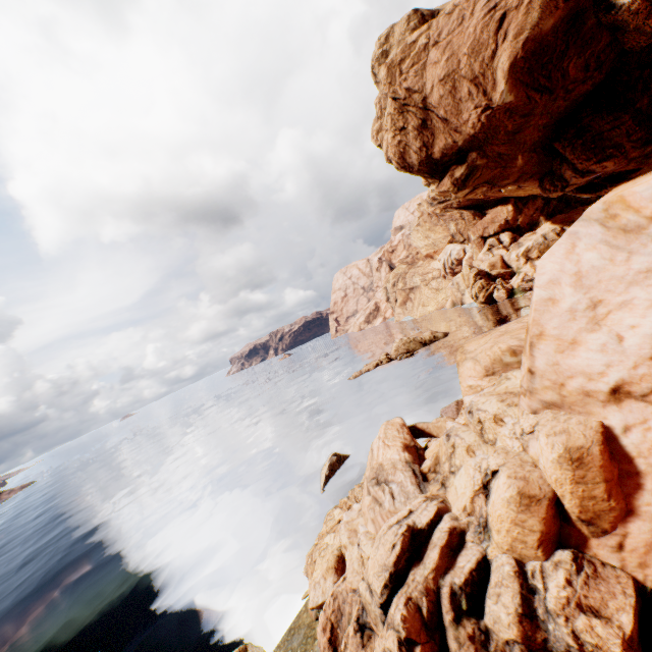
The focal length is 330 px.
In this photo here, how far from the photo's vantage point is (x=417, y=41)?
3120 centimetres

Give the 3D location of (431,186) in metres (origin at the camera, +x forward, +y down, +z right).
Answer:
(77.69, -33.14, 25.13)

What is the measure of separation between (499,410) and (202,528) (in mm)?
25990

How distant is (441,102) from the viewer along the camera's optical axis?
100.0 feet

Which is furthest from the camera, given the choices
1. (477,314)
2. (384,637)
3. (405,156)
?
(477,314)

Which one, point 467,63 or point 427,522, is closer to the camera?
point 427,522

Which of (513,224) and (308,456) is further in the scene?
(513,224)

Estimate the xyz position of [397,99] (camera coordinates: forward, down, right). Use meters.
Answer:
(33.91, -23.58, 7.47)

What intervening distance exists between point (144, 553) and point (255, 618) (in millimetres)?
16419

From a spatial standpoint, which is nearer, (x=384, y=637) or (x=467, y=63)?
(x=384, y=637)

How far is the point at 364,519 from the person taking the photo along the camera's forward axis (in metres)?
11.3

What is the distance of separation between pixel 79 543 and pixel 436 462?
42.4 metres

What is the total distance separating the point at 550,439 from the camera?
6.95 m

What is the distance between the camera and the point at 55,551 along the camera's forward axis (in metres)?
35.7

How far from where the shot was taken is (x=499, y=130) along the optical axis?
29172 mm

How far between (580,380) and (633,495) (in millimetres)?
2340

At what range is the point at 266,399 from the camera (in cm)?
6875

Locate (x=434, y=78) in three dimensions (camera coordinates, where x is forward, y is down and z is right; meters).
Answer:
(30.11, -22.82, 10.02)

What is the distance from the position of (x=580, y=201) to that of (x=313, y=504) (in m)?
72.4

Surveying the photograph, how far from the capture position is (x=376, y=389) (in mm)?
40594

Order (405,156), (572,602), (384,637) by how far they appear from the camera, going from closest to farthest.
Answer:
(572,602) → (384,637) → (405,156)

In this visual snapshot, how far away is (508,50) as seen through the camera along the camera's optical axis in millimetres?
24938

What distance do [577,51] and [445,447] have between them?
3256 cm
